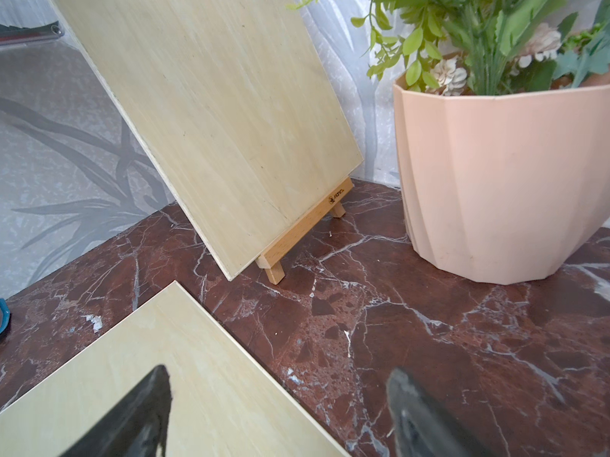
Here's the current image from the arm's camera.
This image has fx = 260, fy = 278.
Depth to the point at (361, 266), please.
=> ~340 mm
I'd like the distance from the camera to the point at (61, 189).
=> ~465 mm
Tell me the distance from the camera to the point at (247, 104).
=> ~307 mm
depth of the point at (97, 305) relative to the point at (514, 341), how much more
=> ~105 mm
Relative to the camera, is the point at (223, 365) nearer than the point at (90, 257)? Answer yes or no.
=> Yes
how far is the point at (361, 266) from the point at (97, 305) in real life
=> ~387 mm
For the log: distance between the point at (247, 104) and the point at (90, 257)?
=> ~420 mm
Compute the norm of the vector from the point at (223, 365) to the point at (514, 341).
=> ~267 mm
